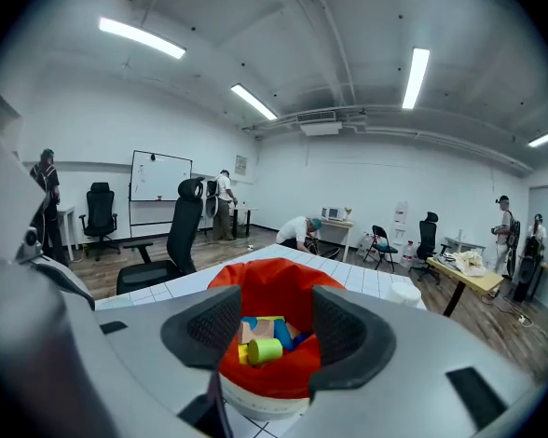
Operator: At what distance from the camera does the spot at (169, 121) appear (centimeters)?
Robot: Approx. 220.4cm
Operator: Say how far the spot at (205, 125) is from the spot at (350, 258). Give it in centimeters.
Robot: Approx. 451.2cm
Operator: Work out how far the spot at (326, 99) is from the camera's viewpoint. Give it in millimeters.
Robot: Approx. 2530mm
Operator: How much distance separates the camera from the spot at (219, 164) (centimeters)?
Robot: Approx. 345.7cm
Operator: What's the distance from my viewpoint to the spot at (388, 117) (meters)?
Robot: Approx. 2.180m
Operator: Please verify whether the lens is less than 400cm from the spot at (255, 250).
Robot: Yes
